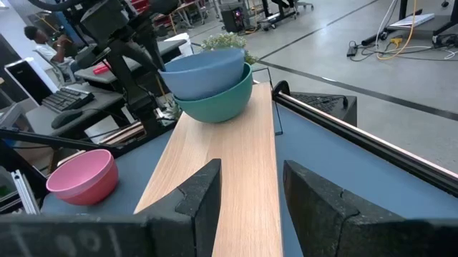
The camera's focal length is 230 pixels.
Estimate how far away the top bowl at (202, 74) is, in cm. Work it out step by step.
Physical span ≈ 13.4 cm
Edge pixels: (166, 85), (243, 63)
Apparent span = √((243 - 166)² + (85 - 63)²) = 80 px
Depth = focal length × physical span / apparent span = 230 × 13.4 / 80 = 38.5 cm
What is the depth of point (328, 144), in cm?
53.3
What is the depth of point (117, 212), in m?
0.54
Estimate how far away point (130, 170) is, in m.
0.66
